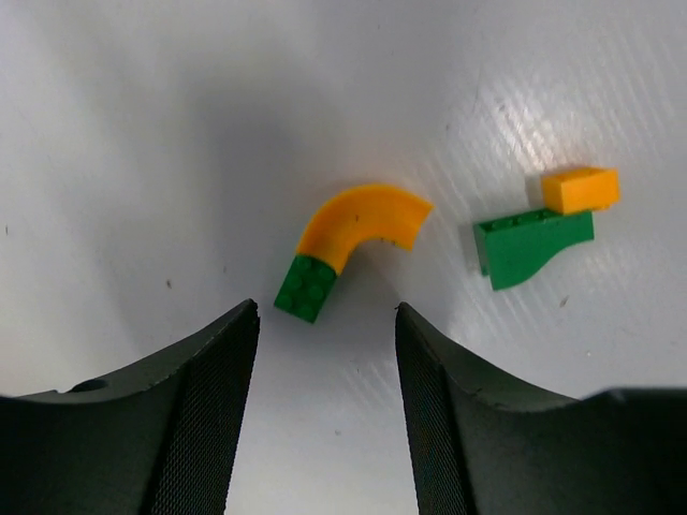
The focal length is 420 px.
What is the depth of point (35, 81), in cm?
13.9
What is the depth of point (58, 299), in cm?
16.2
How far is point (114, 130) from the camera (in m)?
0.14
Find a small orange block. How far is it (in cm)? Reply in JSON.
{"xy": [580, 189], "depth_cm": 12.1}
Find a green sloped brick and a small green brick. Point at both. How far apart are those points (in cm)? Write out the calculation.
Green sloped brick: at (526, 245), depth ≈ 12.7 cm
Small green brick: at (306, 287), depth ≈ 14.3 cm
Difference across the image ≈ 6.9 cm
Depth difference = 14.3 - 12.7 = 1.6 cm
Straight-line distance = √(difference across the image² + depth difference²) = √(6.9² + 1.6²) = 7.1 cm
